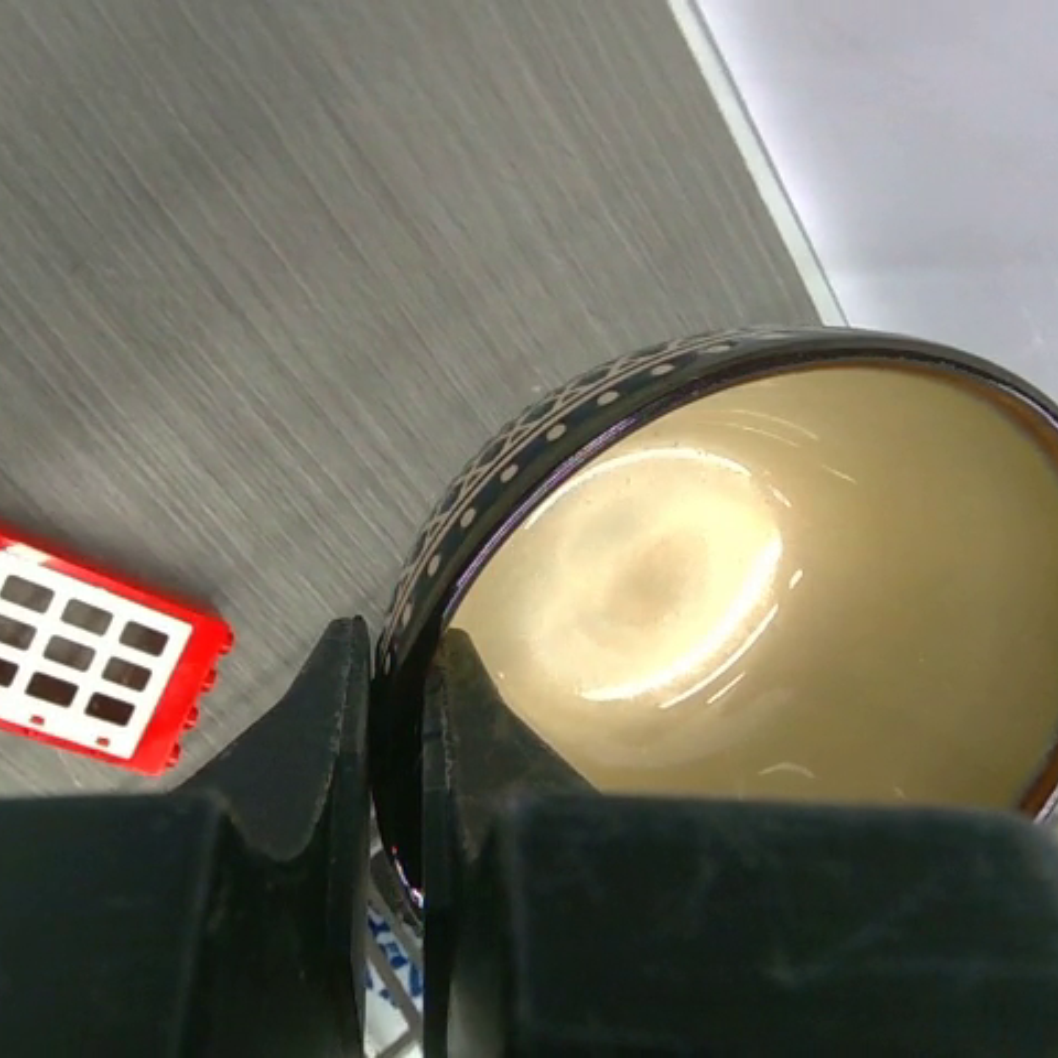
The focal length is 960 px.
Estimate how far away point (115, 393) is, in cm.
35.7
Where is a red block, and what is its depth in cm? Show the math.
Position in the image: (60, 651)
Edge pixels: (32, 737), (105, 571)
Apparent size = sqrt((105 - 32)**2 + (737 - 571)**2) = 181 px
Real size ~ 6.3 cm
Depth = focal length * real size / apparent size = 960 * 6.3 / 181 = 33.4 cm
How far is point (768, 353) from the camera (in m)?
0.114
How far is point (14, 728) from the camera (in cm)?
33.2
